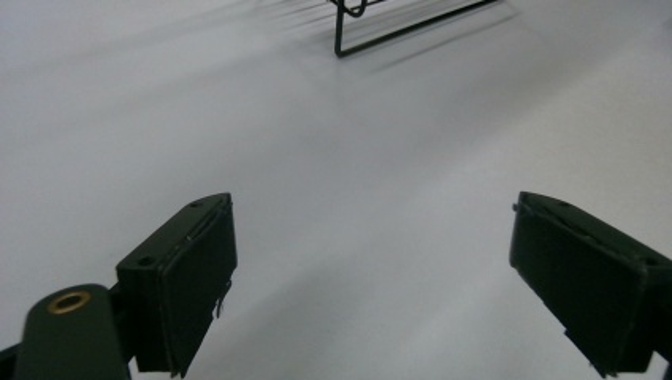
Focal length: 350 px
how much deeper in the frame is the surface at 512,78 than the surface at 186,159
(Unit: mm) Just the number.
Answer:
65
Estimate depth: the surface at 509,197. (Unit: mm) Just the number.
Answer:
179
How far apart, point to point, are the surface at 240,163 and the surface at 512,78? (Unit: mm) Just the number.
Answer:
197
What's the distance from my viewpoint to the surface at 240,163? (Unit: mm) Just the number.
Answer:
178
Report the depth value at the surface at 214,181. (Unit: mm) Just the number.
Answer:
170
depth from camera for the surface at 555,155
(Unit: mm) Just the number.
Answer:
199
